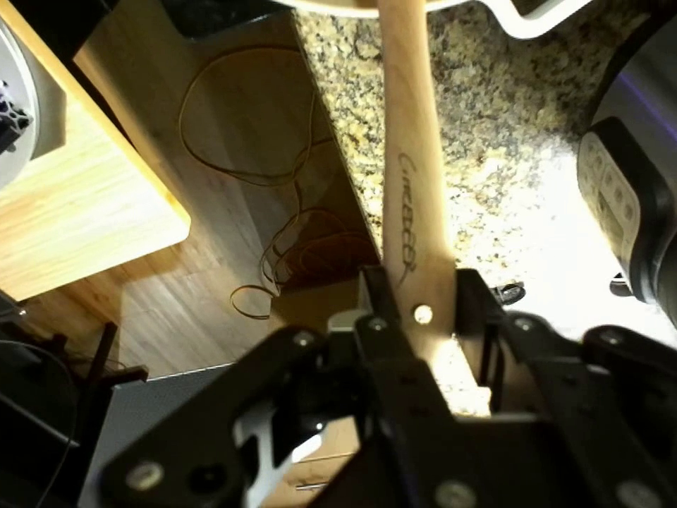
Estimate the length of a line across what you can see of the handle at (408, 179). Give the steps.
True span ≈ 1.8 cm
Opposite edges: (384, 182), (441, 176)
Span in pixels = sqrt((441 - 384)^2 + (182 - 176)^2) = 57 px
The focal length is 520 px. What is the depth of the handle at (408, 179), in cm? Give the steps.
Depth = focal length * true span / span in pixels = 520 * 1.8 / 57 = 16.4 cm
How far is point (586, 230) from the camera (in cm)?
56.0
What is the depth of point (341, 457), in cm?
133.3
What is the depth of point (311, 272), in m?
1.87
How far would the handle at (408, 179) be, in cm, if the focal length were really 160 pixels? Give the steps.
Depth = focal length * true span / span in pixels = 160 * 1.8 / 57 = 5.1 cm
